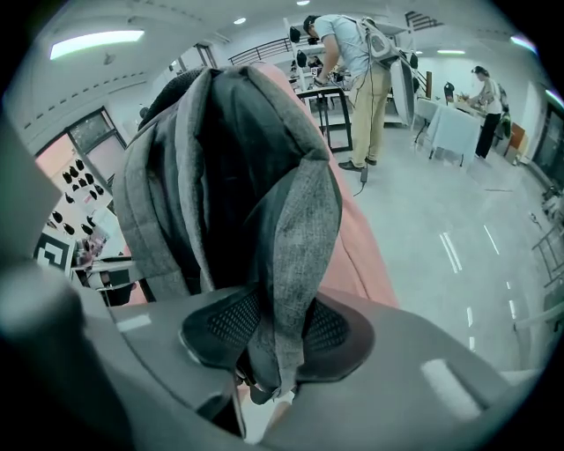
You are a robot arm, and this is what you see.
[request] the depth at the point at (337, 135)? Use metres. Leave out the unit.
[reply] 1.792
[request] Based on this photo, what's the distance between the point at (307, 211) and the point at (387, 136)? Use metres. Leave out the unit.
[reply] 2.493
[request] Which of these is closer to the viewer: the point at (387, 247) or the point at (307, 211)?
[reply] point at (307, 211)
[request] If you measured from the camera, how much farther would the point at (387, 136) be than the point at (314, 268)? Use metres. Leave out the unit.
[reply] 1.422
[request] is the point at (282, 276) closer than 0.1 meters to the camera
(yes/no)
[reply] yes
[request] please estimate depth for the point at (307, 259)
Use metres. Leave out the unit.
[reply] 0.072
